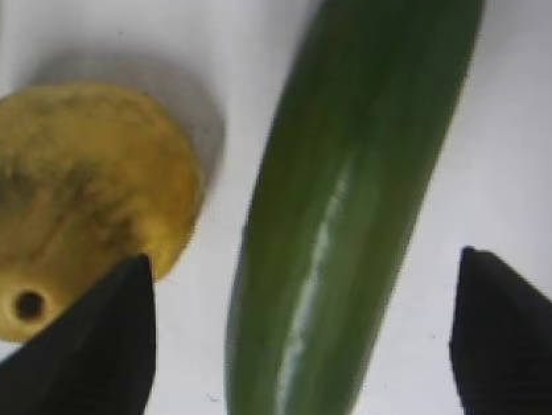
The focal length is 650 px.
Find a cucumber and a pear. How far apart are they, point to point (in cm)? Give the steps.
Cucumber: pixel (359, 167), depth: about 17.4 cm
Pear: pixel (70, 200), depth: about 16.1 cm
Difference in the image plane: about 7.3 cm
Depth difference = 17.4 - 16.1 = 1.3 cm
Straight-line distance = sqrt(difference in the image plane^2 + depth difference^2) = sqrt(7.3^2 + 1.3^2) = 7.4 cm
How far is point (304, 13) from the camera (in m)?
0.206
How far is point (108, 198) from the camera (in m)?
0.168
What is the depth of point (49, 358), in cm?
8.2
